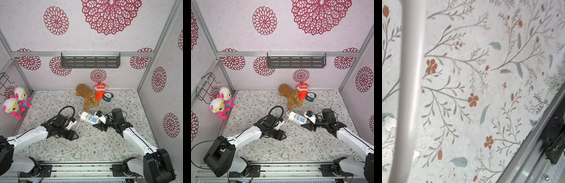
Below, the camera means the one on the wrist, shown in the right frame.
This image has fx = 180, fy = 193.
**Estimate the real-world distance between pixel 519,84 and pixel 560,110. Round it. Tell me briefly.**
The Euclidean distance from pixel 519,84 to pixel 560,110 measures 15 centimetres.

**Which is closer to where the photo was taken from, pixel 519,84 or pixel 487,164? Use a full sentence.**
Comparing pixel 519,84 with pixel 487,164, the nearer to the camera is pixel 487,164.

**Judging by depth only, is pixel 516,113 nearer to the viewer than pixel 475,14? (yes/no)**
no

